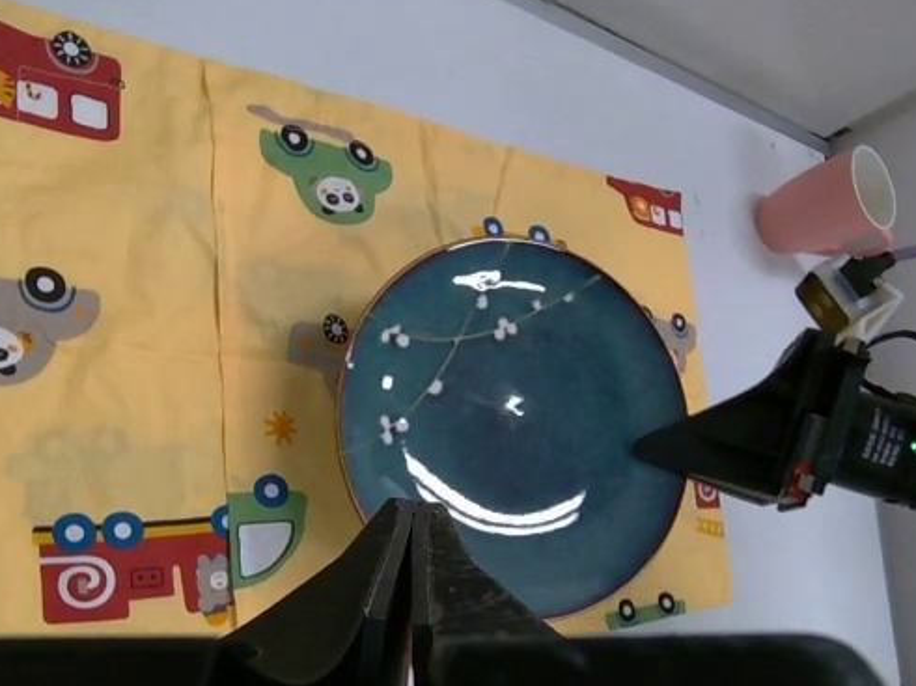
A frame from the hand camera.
Which way sideways should the yellow placemat at 170,228 move so that it sits halfway across the photo horizontally? right
For a robot that picked up the blue plate at 506,377, which way would it carry it to reach the yellow placemat at 170,228, left or right in the frame? left
Does the gripper overshoot the blue plate at 506,377 with its fingertips when it advances 50 centimetres in its pointing direction? (Y/N) Y
In this photo, would you say the yellow placemat at 170,228 is down or up from the blue plate at 506,377? up
Would a 60 centimetres advance of the gripper leave its fingertips short of the spot where they're even with the yellow placemat at 170,228? (Y/N) N
